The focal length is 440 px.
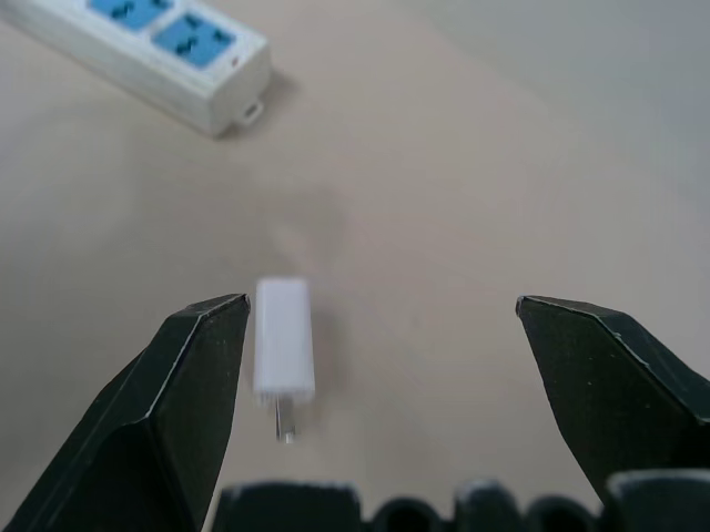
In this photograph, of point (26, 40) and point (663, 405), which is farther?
point (26, 40)

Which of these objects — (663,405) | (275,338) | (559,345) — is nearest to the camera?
(663,405)

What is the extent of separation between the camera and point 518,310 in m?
0.106

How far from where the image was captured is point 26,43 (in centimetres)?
24.5

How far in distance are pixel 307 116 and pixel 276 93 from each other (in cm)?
2.6

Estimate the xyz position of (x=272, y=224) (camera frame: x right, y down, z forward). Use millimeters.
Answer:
(-40, -22, 229)

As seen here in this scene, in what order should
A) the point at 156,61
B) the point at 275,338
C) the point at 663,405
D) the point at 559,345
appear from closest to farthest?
the point at 663,405 < the point at 559,345 < the point at 275,338 < the point at 156,61

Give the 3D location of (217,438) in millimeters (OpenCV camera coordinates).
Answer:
(-23, 31, 78)

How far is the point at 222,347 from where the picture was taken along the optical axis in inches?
3.28

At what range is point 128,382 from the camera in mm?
62

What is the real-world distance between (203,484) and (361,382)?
12.8 centimetres

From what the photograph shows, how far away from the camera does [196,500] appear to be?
0.220ft

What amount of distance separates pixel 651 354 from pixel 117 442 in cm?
7.8

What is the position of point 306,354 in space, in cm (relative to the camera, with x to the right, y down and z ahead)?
(-1.6, 3.4, 16.6)

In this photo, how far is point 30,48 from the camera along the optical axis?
0.801ft

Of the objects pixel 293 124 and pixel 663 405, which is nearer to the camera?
pixel 663 405

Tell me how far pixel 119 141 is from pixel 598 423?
250mm

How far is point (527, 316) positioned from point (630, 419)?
0.035 metres

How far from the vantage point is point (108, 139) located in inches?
9.20

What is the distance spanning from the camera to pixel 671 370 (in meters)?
0.063

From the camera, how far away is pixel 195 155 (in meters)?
0.238

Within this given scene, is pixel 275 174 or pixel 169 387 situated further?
pixel 275 174

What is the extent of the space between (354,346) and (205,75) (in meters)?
0.154
